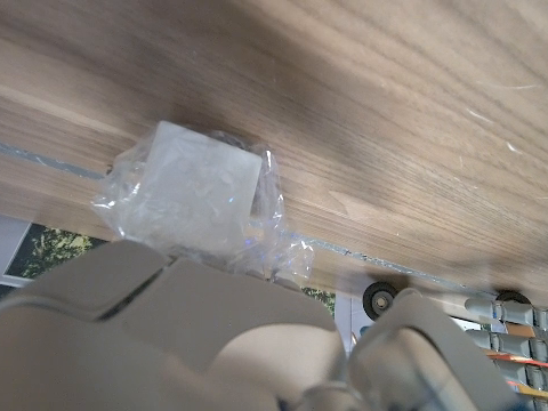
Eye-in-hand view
Say the depth of the surface at (337, 252). Report lengths in inches.

8.2 inches

what depth is the surface at (461, 244) at
Report lengths in inches.

6.3 inches

Depth order question: does the surface at (500, 24) come after the surface at (353, 280) going away from the camera? True or false?

false

Of the surface at (386, 215) and the surface at (293, 66), which sits deeper in the scene?

the surface at (386, 215)

I'd like the distance from the camera to the surface at (275, 63). Report lengths in inches.

3.2 inches

